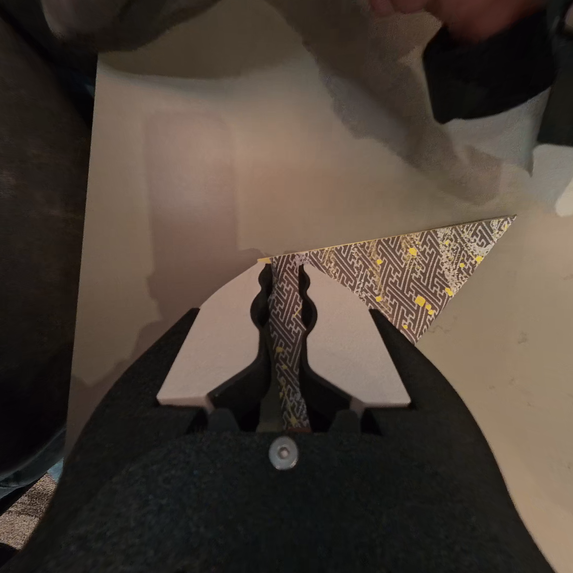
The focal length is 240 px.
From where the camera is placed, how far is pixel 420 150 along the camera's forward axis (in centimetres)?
13.8

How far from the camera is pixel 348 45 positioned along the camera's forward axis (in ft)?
0.43

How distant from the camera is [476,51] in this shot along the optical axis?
0.07m

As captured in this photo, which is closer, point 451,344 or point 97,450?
point 97,450

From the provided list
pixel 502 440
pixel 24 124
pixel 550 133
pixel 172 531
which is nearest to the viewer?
pixel 172 531

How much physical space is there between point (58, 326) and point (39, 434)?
0.280 ft

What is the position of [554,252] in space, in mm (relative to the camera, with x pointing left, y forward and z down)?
(-160, 144, -20)

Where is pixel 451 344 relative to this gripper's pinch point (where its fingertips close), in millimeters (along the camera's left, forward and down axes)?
(-105, 9, 47)

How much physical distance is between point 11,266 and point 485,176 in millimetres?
268

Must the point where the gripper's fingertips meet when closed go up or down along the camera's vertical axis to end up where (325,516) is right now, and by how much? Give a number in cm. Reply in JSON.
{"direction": "down", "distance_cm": 5.0}

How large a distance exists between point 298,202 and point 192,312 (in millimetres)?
90

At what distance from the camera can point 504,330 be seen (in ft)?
0.49

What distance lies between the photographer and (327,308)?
94 mm

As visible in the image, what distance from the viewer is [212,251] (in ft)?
0.48

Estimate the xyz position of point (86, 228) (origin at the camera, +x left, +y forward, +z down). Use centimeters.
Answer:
(12.0, 14.4, -3.5)

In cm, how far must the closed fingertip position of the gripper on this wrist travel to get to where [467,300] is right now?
11.4

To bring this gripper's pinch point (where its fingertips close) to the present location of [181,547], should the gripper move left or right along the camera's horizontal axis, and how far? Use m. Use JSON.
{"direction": "left", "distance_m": 0.016}

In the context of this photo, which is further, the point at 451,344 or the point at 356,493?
the point at 451,344

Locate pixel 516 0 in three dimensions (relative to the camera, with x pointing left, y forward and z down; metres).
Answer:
(-0.059, 0.061, -0.073)

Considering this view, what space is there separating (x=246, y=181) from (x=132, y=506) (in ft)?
0.46

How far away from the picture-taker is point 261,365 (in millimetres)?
72

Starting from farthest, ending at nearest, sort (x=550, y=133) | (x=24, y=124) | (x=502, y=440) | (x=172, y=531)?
1. (x=502, y=440)
2. (x=24, y=124)
3. (x=550, y=133)
4. (x=172, y=531)

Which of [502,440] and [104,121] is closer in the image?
[104,121]

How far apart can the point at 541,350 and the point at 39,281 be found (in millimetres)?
306

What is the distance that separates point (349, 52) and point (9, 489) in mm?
447

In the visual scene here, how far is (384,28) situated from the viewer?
0.13 metres

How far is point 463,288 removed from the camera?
147mm
